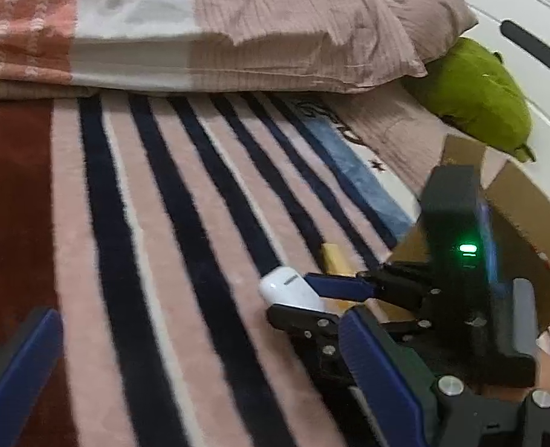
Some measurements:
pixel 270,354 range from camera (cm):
26.7
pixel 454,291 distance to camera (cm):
16.8
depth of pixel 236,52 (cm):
48.1
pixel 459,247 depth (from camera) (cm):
16.1
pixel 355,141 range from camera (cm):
65.3
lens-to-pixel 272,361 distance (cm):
26.4
